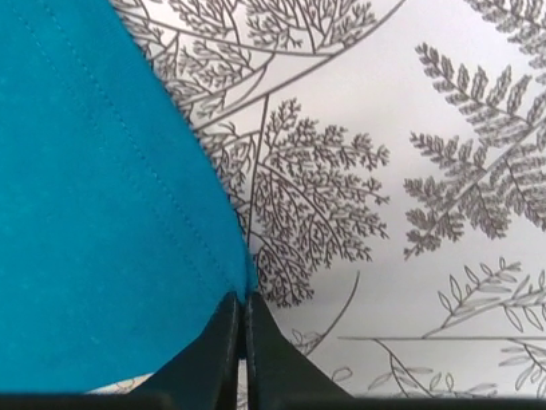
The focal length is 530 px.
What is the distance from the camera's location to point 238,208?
142 millimetres

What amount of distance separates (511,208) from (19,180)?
0.131 m

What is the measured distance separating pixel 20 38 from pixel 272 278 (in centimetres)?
9.0

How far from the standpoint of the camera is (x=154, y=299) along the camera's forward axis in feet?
0.497

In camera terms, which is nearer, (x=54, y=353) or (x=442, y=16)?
(x=442, y=16)

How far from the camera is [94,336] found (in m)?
0.157

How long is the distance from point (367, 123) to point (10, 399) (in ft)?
0.371

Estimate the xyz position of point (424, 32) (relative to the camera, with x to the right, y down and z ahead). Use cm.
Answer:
(3.5, -3.9, 12.5)

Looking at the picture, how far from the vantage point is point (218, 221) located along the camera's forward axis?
14.2cm

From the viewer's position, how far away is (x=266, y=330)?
0.366 feet

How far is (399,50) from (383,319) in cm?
7.4

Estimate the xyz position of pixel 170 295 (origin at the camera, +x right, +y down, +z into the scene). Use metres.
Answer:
(-0.030, 0.026, 0.151)

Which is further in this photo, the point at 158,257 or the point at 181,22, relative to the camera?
the point at 158,257

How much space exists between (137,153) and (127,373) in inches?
2.81

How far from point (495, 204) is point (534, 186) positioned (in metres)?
0.010

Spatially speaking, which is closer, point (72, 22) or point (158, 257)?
point (72, 22)

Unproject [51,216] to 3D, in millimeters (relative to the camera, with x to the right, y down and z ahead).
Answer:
(-62, 3, 144)

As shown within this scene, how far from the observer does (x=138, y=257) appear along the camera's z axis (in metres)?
0.147

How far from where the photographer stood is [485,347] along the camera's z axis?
15.4 cm

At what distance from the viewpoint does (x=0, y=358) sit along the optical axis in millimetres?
162

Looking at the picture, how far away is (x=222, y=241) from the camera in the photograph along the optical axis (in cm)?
14.4
